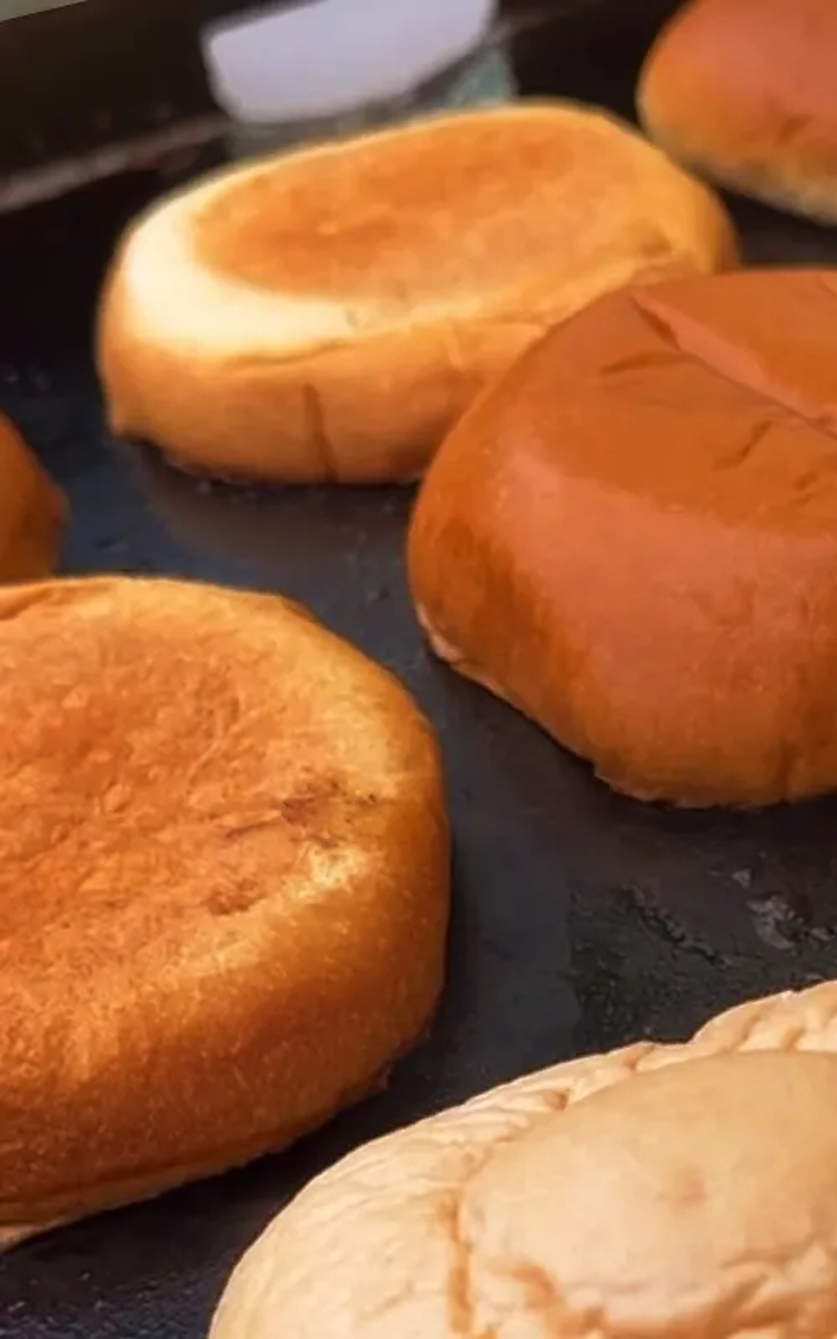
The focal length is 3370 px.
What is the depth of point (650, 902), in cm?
46.0
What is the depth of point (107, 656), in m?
0.467
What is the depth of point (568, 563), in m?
0.474
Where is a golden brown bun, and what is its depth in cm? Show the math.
Location: (380, 285)
Opposite edges: (104, 385), (682, 174)
Span in pixels = √((682 - 104)² + (385 - 174)²) = 615 px
Physical span ≈ 10.0 cm
Depth = focal length · physical span / span in pixels = 3370 · 10.0 / 615 = 54.8 cm
